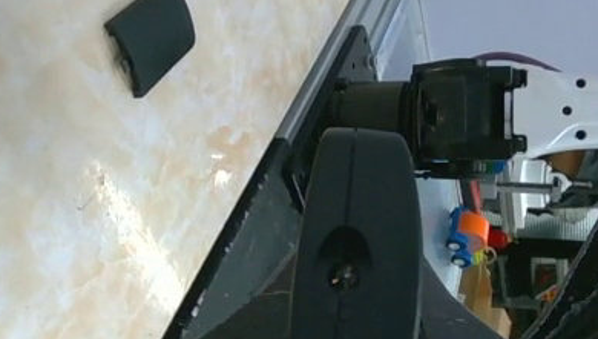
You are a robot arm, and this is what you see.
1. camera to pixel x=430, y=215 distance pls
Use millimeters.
864 mm
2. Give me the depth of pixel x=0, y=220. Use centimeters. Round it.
26 cm
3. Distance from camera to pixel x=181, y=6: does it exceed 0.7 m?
no
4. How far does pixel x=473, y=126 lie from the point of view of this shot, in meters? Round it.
0.46 m
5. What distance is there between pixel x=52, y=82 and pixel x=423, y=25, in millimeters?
617 mm
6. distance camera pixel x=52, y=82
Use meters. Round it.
0.28 m
